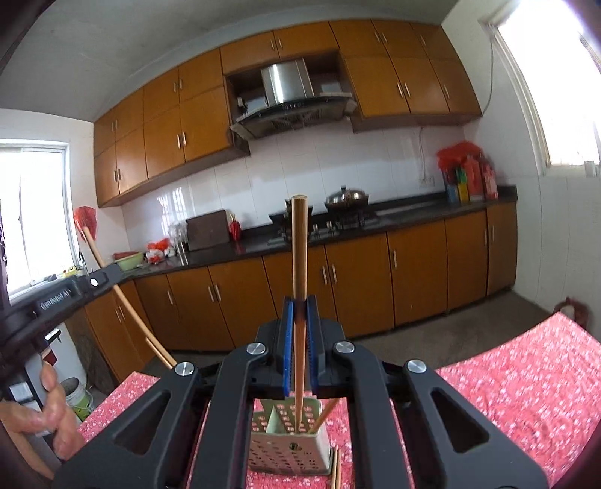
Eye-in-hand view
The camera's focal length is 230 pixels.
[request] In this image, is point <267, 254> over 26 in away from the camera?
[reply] yes
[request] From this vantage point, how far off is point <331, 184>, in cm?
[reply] 184.3 cm
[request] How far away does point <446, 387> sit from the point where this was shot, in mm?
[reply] 52 mm
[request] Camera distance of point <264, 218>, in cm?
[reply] 193.6 cm
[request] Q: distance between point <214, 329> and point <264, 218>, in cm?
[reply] 98.3 cm
